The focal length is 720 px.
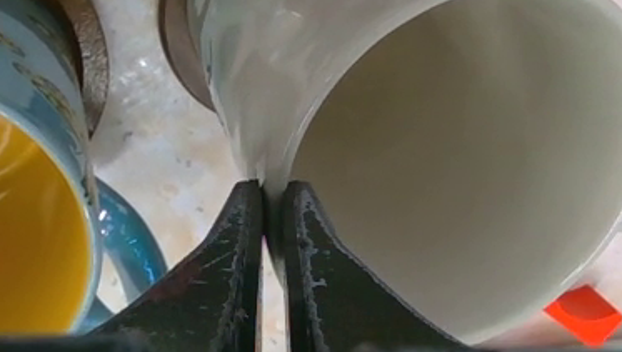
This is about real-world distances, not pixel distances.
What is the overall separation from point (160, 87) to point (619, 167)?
6.63 inches

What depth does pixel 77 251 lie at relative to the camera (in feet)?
0.54

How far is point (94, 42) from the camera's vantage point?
0.25m

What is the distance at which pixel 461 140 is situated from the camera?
0.697ft

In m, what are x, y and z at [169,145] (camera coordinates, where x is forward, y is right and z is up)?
(0.288, -0.057, 0.012)

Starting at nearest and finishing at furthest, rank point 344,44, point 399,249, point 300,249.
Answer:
1. point 300,249
2. point 344,44
3. point 399,249

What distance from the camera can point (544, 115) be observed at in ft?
0.63

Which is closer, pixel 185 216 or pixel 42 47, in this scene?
pixel 42 47

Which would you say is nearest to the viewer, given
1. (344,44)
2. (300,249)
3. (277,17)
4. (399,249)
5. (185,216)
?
(300,249)

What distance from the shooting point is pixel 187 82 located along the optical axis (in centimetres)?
27.5

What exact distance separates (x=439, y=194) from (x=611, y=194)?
48 mm

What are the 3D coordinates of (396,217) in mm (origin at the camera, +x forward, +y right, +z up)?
(208, 24, -11)

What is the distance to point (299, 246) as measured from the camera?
0.11 meters

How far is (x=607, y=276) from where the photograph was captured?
413 mm

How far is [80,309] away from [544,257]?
0.11m

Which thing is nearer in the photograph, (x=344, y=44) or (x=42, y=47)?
(x=344, y=44)

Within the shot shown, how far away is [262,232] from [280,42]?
6.1 centimetres

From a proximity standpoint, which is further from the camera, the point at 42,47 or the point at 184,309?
the point at 42,47

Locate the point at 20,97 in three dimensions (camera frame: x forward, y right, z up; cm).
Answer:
(14.7, -6.0, 1.6)

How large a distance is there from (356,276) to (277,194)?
0.04 meters

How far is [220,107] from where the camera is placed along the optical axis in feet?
0.64

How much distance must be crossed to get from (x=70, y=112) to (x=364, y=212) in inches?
3.39

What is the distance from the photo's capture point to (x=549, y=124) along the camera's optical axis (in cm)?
19.1
